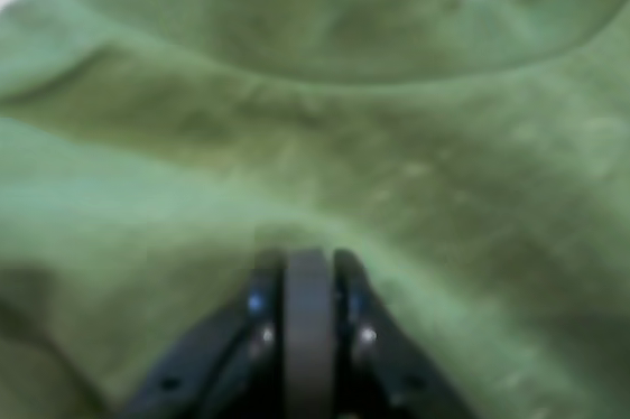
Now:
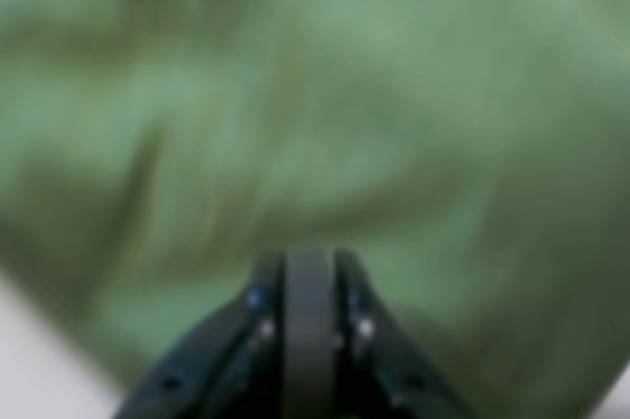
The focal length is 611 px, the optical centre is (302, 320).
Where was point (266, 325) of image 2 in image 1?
on the gripper
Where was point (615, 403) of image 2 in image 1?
out of view
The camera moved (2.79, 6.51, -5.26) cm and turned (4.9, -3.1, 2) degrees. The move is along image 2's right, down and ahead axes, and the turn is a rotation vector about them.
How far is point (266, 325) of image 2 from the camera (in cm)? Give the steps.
In image 1: it moves with the camera, so can't triangulate
Estimated depth: about 10.1 cm
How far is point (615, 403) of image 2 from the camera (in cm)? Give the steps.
In image 1: out of view, so can't triangulate
Estimated depth: about 18.8 cm
